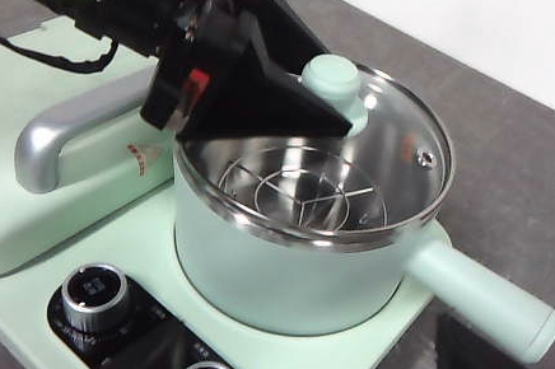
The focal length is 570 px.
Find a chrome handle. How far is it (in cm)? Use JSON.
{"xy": [40, 143], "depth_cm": 31.3}
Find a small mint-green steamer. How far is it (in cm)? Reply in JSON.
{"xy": [301, 232], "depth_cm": 27.0}
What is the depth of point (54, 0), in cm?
25.2
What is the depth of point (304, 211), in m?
0.367
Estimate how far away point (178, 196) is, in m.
0.315
